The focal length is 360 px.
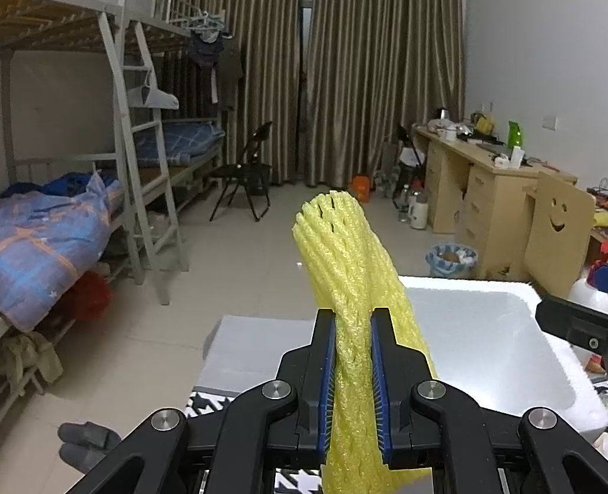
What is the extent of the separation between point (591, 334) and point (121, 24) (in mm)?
1998

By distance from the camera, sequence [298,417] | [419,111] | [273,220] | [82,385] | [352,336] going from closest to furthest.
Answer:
[298,417] < [352,336] < [82,385] < [273,220] < [419,111]

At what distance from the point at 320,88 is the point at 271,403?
3.750 m

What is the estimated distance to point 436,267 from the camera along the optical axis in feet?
5.675

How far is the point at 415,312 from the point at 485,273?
1794 millimetres

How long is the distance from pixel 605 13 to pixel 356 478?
2.253 m

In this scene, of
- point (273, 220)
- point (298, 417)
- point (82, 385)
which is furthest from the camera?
point (273, 220)

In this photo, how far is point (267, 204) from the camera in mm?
3291

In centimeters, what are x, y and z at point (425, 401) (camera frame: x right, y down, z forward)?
(2.6, 3.5, 7.3)

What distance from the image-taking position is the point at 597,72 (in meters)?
1.297

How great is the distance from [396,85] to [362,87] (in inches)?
14.20

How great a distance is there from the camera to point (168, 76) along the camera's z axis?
11.297 ft

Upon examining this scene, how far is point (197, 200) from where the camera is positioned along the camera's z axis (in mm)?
3328

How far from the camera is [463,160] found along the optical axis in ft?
7.780

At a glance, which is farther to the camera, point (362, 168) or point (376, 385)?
point (362, 168)

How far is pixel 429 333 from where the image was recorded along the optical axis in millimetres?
316

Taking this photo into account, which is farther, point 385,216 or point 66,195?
point 385,216

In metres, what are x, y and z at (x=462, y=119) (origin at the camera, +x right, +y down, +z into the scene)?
(1.654, -1.344, 3.411)

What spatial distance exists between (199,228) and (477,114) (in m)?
2.521

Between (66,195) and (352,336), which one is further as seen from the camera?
(66,195)

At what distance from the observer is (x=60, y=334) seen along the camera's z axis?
133.3 cm

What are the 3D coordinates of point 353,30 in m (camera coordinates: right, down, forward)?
(0.448, -2.182, 3.176)

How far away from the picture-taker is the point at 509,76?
91.73 inches
